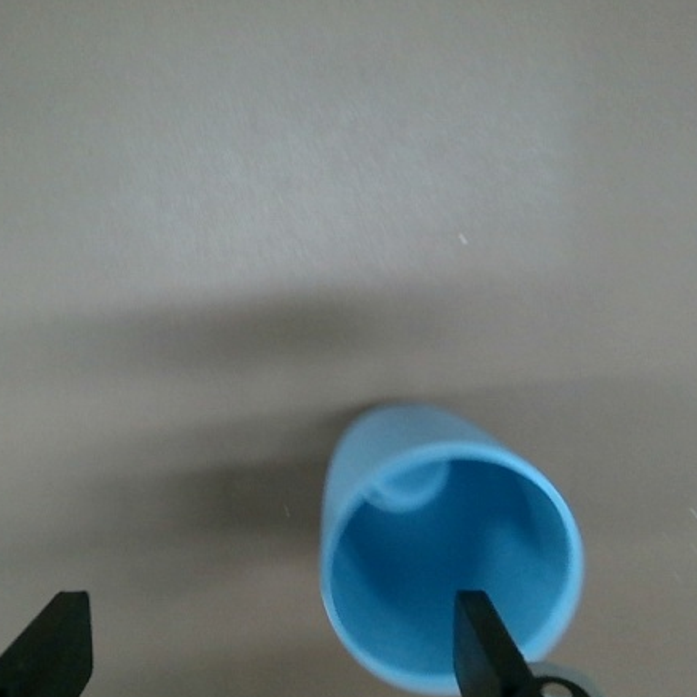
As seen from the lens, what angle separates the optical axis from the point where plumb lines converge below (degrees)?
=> 11
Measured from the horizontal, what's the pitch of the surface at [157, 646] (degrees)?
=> 0
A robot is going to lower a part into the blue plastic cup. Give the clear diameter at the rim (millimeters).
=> 77
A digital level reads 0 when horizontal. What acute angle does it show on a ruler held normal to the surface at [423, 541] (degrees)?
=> 12
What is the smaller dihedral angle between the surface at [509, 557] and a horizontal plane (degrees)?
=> 83
